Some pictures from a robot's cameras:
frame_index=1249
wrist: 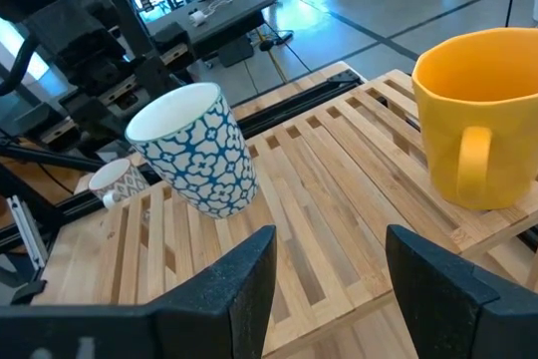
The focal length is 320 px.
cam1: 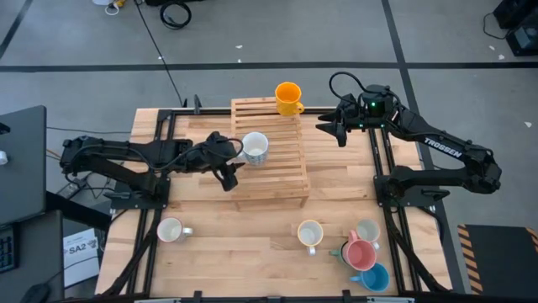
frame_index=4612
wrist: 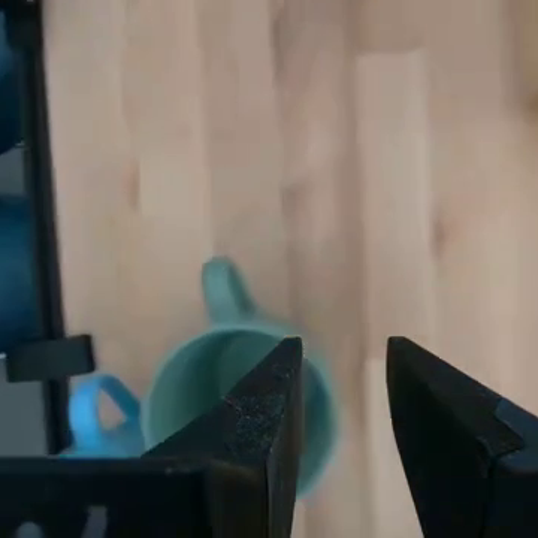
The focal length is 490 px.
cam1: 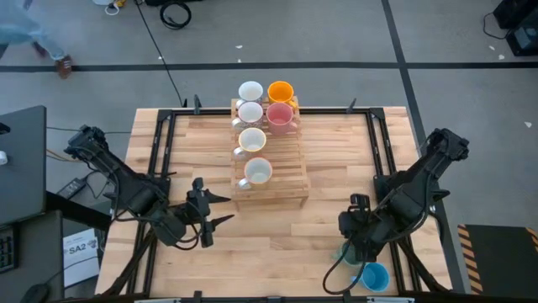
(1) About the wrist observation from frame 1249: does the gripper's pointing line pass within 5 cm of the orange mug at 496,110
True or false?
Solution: False.
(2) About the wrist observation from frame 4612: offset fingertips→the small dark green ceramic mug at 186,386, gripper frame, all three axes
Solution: 7.1 cm left, 8.8 cm down and 11.7 cm forward in the gripper frame.
